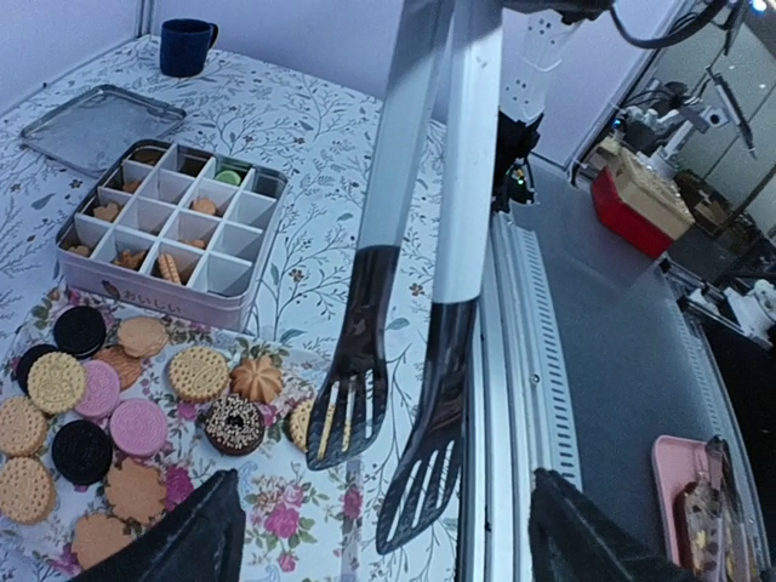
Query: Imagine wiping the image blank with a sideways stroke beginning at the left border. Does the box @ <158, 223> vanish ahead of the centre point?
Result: yes
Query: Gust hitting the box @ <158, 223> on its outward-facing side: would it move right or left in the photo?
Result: right
